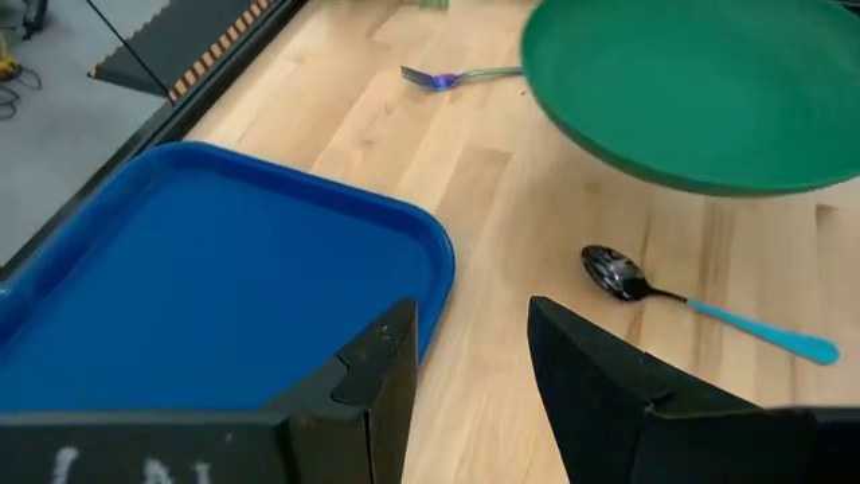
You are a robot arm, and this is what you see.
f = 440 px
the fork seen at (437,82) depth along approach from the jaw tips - 44 cm.
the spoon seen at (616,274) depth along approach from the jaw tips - 23 cm.
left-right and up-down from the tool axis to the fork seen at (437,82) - Left: 1 cm; up: 6 cm.
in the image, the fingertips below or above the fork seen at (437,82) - Below.
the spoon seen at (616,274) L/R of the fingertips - Right.
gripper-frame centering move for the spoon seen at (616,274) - Right: 14 cm; down: 9 cm.
